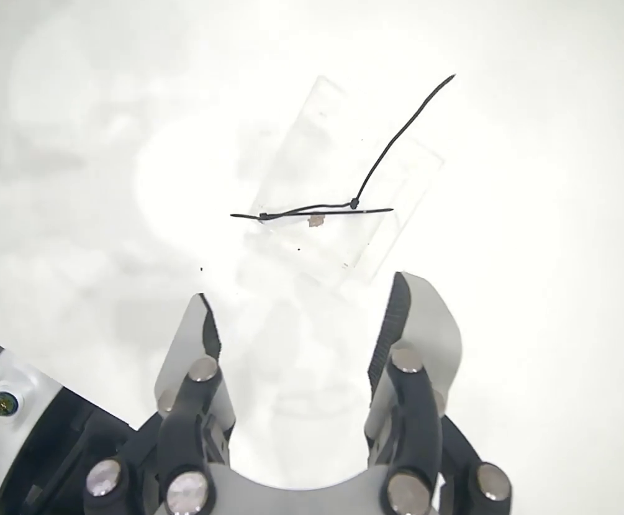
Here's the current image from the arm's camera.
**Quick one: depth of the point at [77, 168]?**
Estimated at 8.4 in.

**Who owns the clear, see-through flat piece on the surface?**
I can't tell from the photo who owns the clear piece.

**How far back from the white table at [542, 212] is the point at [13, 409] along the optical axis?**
7.6 in.

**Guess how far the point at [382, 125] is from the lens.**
I'd estimate 9.2 in.

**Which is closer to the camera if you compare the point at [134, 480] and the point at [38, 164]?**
The point at [134, 480] sits closer.

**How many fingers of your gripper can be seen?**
Two gripper fingers can be seen.

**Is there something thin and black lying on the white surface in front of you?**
Yes, there is.

